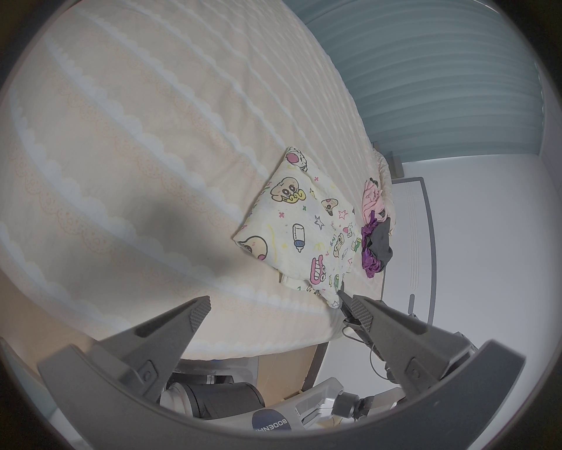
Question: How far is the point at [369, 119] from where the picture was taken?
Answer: Its depth is about 119.8 centimeters.

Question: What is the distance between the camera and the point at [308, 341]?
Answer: 28.5 centimeters or so.

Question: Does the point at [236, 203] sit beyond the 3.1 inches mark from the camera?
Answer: yes

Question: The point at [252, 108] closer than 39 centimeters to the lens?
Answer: yes

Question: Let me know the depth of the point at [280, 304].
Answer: 21.7 centimeters.

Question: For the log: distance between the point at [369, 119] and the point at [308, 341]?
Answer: It comes to 180.7 centimeters.

